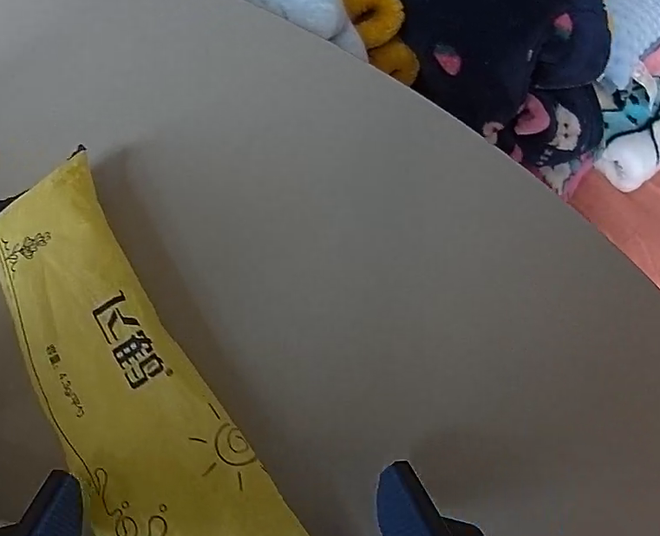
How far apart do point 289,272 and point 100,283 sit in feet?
0.18

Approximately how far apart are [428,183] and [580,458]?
0.10 m

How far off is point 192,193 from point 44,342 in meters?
0.07

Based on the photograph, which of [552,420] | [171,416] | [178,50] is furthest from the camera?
[178,50]

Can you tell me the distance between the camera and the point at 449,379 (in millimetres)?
141

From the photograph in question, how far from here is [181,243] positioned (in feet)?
0.51

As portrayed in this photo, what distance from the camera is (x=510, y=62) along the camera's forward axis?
31.8 cm

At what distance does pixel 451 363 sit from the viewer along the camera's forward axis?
0.469 feet

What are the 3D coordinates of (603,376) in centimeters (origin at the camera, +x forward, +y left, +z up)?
(14.4, -8.4, -2.9)

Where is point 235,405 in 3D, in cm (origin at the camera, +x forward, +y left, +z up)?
(13.3, 2.4, -3.5)

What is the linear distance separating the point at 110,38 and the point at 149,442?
0.18 meters

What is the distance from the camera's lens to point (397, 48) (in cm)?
34.4

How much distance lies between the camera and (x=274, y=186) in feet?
0.56

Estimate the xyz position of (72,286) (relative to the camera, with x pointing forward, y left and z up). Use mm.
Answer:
(127, 67, -4)

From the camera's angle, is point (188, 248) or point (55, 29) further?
point (55, 29)

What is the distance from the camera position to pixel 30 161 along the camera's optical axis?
6.80 inches

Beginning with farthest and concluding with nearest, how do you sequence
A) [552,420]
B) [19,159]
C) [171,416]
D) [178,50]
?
[178,50], [19,159], [552,420], [171,416]

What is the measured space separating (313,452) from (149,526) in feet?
0.15

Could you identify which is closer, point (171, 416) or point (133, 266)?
point (171, 416)

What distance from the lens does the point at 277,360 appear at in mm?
140

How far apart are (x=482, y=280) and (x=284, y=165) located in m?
0.07

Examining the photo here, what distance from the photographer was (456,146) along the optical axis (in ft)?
0.60

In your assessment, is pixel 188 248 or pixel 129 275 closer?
pixel 129 275
